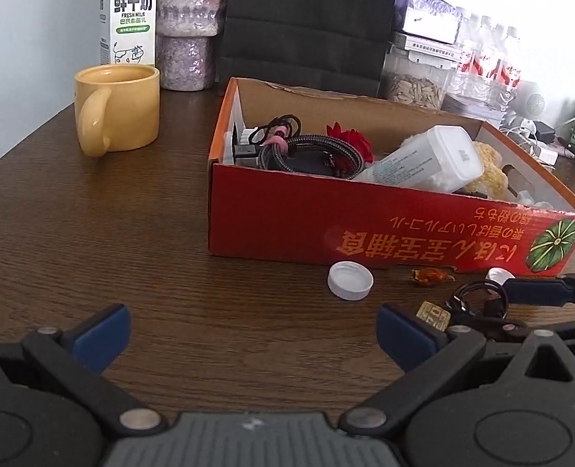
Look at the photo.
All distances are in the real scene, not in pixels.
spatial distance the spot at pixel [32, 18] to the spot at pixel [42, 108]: 0.200 meters
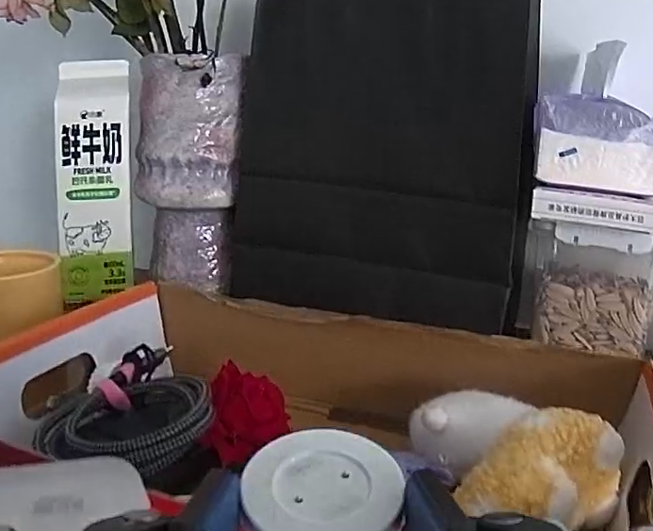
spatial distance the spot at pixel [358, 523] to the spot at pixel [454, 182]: 0.454 meters
